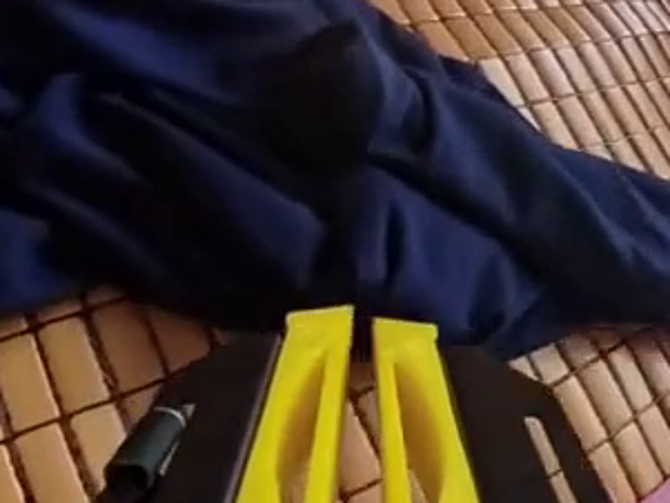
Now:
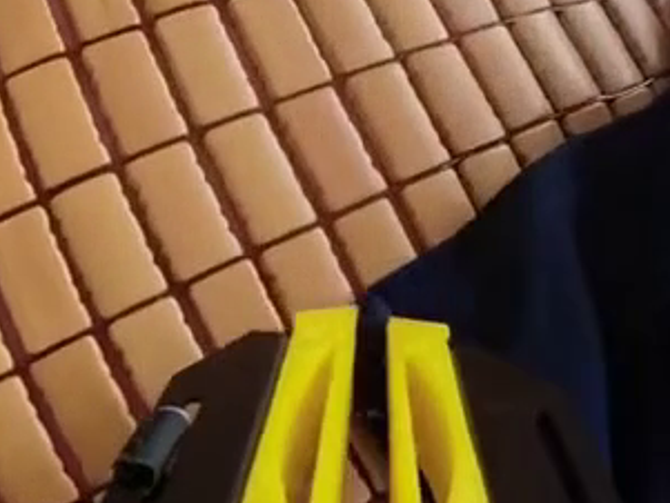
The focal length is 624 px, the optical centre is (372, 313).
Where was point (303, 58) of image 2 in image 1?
hidden
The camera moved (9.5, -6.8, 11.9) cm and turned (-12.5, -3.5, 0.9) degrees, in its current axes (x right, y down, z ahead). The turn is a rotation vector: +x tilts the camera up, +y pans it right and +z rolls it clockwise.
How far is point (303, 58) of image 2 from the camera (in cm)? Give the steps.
Match in image 1: hidden, so can't triangulate
Depth ≈ 15.8 cm
